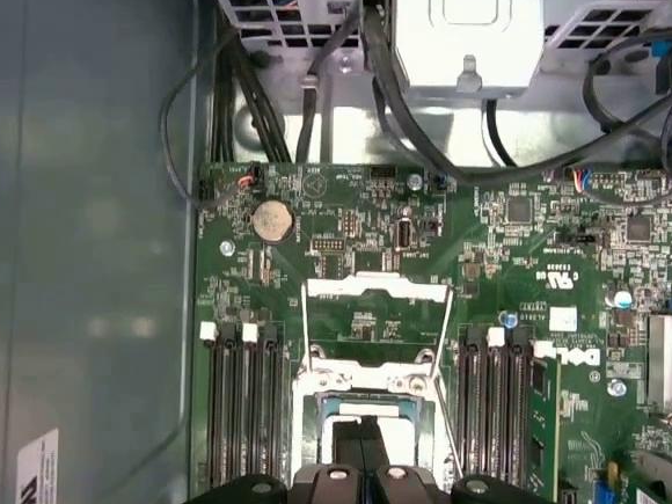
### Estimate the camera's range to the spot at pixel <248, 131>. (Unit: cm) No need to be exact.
About 25 cm.

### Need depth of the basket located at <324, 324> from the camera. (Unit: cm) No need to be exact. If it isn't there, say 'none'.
none

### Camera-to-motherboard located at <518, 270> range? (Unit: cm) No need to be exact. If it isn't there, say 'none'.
About 23 cm.

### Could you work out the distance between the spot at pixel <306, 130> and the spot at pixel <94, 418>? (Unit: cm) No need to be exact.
About 17 cm.

